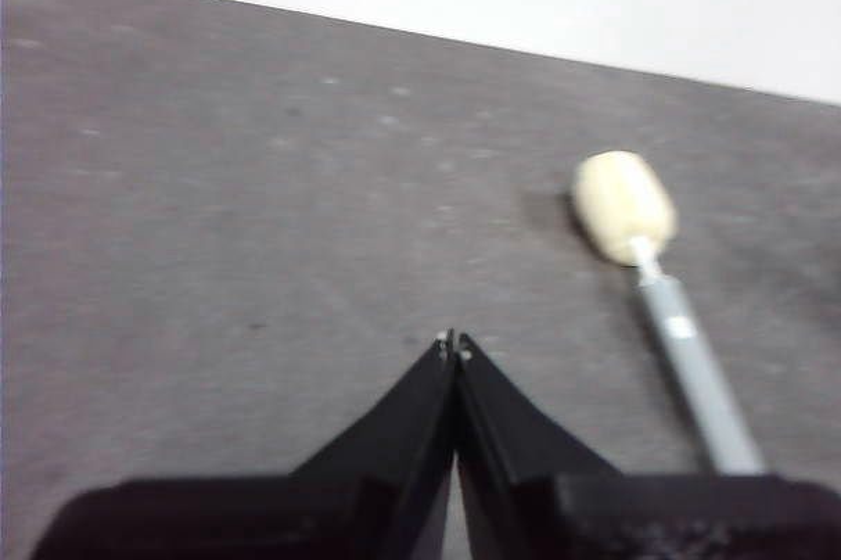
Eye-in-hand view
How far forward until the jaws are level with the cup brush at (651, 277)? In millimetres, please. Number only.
221
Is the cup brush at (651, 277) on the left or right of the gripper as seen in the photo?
right
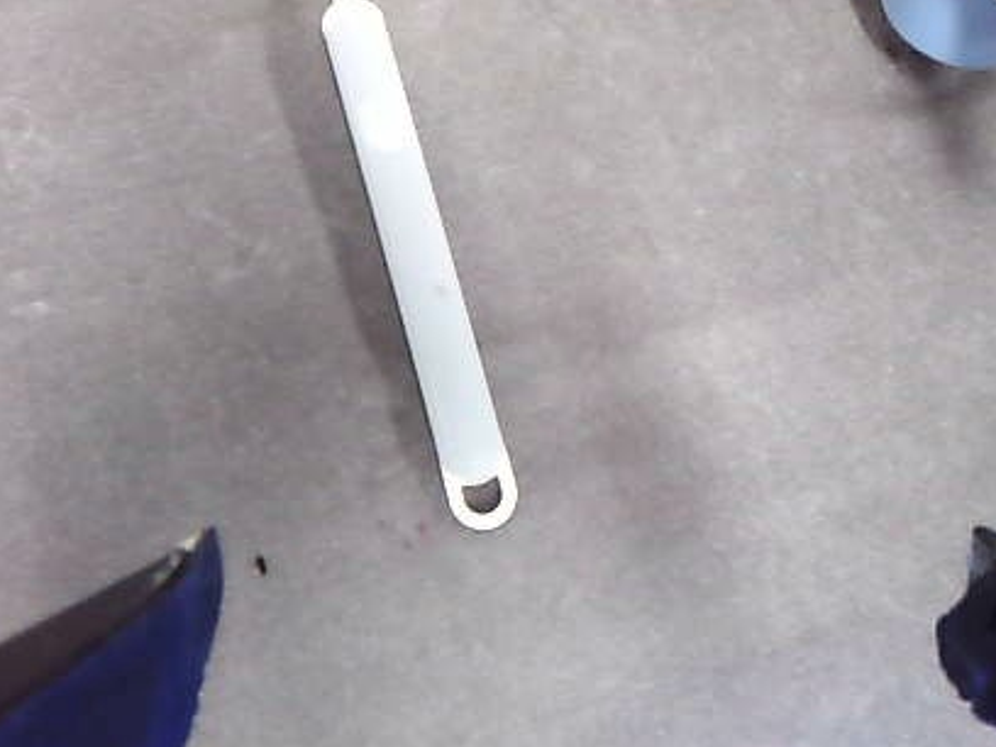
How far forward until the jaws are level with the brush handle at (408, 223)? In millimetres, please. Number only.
198
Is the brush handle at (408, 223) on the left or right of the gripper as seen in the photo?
left
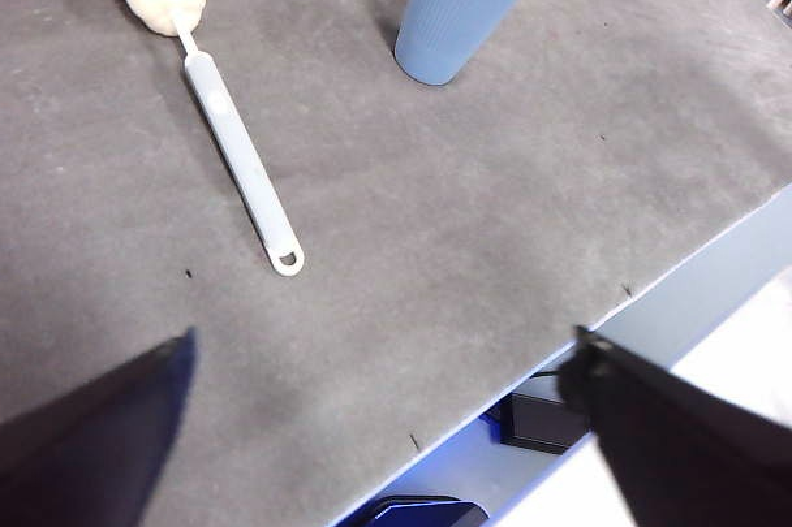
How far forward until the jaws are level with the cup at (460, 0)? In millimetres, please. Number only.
338
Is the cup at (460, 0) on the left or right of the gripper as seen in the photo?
right
